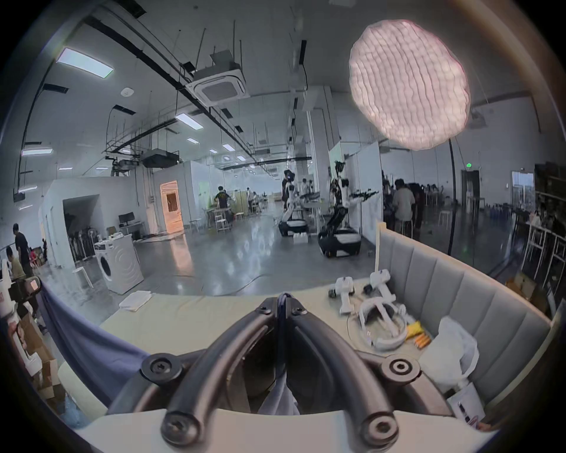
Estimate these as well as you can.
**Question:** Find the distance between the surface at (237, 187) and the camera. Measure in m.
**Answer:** 6.99

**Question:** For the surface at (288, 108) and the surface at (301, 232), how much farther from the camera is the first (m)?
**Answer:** 2.35

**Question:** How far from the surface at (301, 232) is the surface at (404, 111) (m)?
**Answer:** 3.33

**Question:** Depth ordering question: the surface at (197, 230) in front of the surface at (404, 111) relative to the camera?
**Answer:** No.

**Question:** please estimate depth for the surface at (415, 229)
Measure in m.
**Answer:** 3.17

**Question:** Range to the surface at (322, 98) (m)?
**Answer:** 5.01

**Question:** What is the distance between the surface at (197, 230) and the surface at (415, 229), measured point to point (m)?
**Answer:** 7.21

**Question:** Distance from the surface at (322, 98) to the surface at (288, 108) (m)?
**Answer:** 1.79

